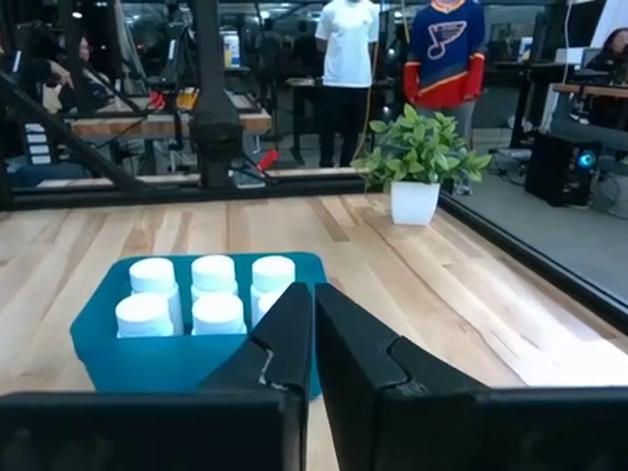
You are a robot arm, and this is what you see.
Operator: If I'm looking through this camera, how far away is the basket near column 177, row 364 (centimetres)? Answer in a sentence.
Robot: Relative to the camera, the basket near column 177, row 364 sits at a depth of 27.8 cm.
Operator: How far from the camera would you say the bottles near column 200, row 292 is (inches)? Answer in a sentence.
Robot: The distance from the camera to the bottles near column 200, row 292 is 12.6 in.
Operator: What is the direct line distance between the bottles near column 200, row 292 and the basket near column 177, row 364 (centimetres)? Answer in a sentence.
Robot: The basket near column 177, row 364 lies at a distance from the bottles near column 200, row 292 of about 6.0 cm.
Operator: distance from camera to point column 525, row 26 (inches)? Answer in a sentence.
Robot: The distance between the lens and point column 525, row 26 is 154.8 in.
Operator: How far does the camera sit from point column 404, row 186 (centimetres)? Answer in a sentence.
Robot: The estimated depth of point column 404, row 186 from the camera is 61.2 cm.
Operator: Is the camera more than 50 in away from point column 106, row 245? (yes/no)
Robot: no
